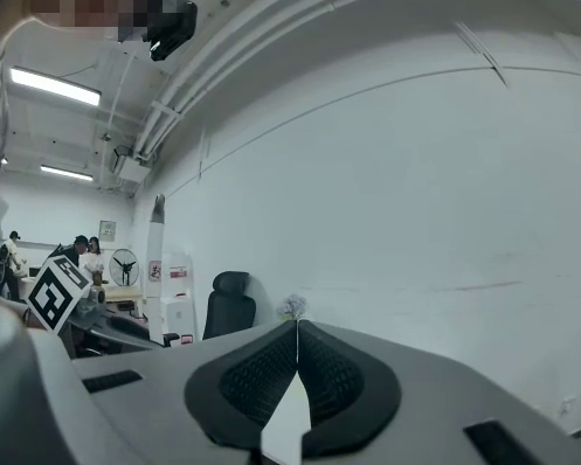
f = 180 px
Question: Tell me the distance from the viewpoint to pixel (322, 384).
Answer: 7 centimetres

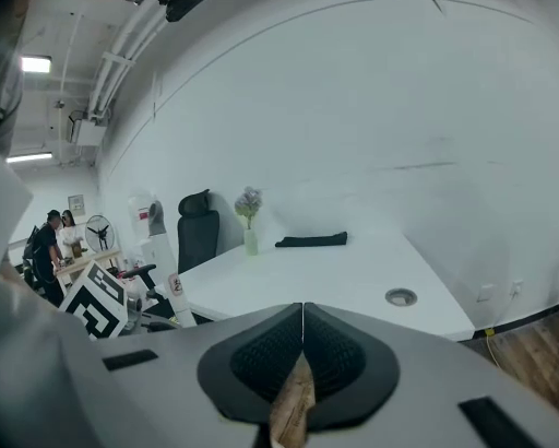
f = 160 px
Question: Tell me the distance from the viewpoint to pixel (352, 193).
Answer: 72 centimetres

